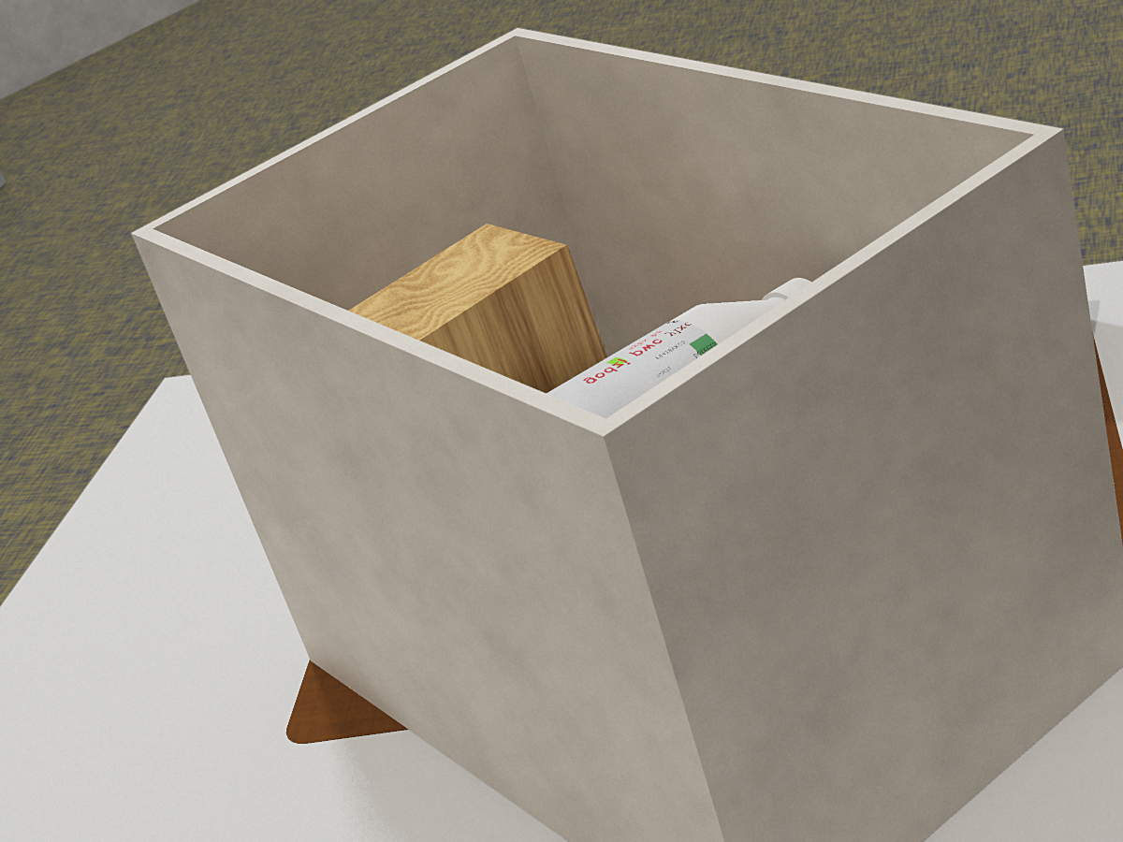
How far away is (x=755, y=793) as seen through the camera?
0.618 meters

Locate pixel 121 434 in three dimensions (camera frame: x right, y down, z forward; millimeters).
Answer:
(-565, 17, 2478)

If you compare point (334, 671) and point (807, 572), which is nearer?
point (807, 572)

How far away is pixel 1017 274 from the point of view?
0.630 meters

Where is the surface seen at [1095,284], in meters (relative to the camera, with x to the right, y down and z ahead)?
(0.268, -0.068, 0.970)

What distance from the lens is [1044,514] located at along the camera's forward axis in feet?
2.209

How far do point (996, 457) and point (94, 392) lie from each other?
210.7cm

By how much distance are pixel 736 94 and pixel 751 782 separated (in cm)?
27.1

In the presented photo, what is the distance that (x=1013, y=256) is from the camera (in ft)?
2.053

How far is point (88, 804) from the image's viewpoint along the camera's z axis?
0.826 m

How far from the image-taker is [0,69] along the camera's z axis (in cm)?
386.5

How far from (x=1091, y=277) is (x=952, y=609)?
14.77 inches

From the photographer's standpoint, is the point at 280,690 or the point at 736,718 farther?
the point at 280,690

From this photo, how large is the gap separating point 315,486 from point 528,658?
0.422 feet

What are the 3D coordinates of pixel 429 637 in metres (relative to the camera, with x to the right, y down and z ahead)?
(-0.050, 0.082, 0.733)

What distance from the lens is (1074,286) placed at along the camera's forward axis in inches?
25.58

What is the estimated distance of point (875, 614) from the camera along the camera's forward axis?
24.84 inches

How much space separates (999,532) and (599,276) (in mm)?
286

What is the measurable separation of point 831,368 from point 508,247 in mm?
179

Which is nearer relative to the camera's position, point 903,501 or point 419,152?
point 903,501

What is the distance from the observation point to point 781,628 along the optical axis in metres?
0.605
